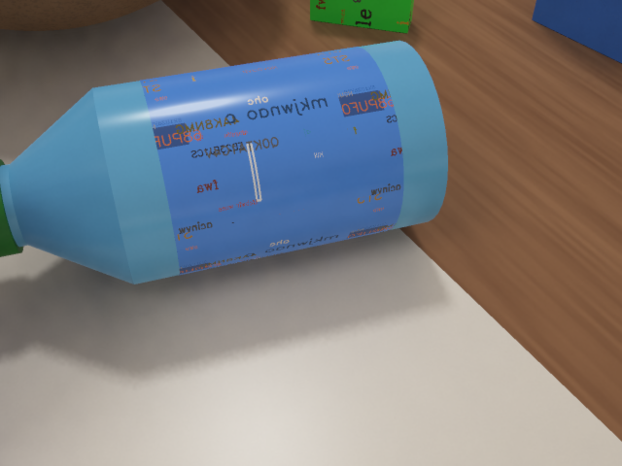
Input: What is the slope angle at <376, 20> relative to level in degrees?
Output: 90
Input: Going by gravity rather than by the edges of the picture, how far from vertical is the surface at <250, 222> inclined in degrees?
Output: 5
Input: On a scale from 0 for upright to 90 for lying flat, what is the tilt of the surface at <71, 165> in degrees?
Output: 46
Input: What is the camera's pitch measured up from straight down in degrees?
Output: 45
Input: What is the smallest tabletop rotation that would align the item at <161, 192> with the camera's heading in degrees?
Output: 72
